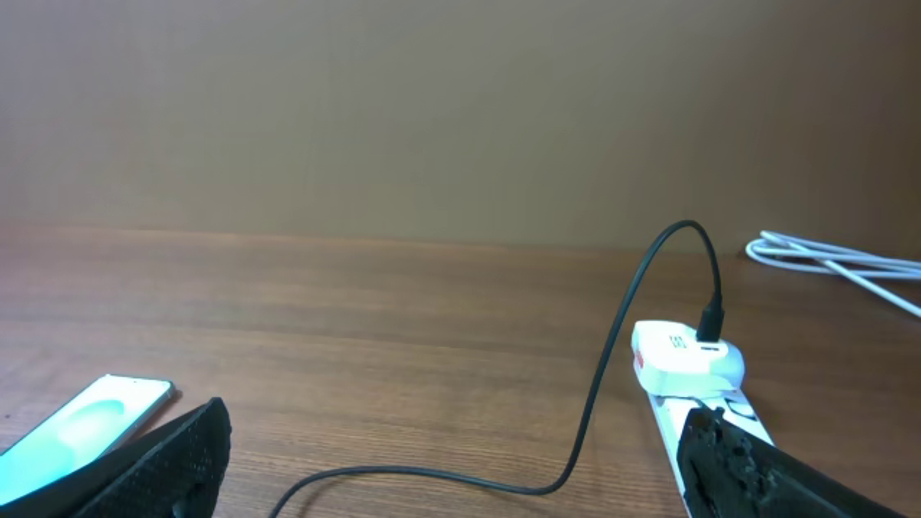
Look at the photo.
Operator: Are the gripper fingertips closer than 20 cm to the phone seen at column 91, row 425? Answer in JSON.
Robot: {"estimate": false}
